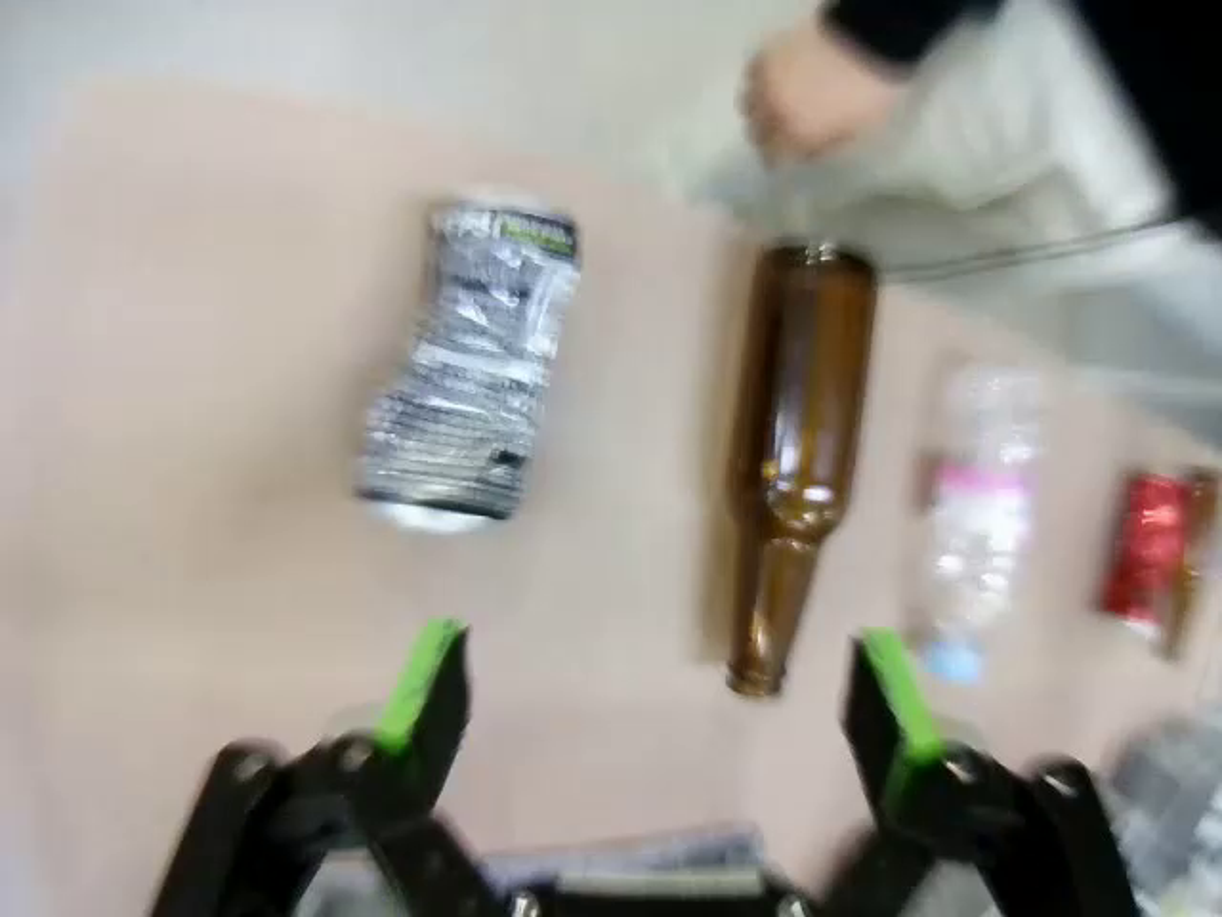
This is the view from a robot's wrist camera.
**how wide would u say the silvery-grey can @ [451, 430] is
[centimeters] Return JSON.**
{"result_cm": 4.6}

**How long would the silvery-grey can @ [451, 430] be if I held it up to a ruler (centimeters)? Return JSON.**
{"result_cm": 10.7}

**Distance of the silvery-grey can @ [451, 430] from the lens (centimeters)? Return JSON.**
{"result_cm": 21.6}

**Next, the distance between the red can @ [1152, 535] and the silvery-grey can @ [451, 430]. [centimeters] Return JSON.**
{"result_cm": 51.1}

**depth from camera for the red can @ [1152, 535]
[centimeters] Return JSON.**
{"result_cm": 41.5}

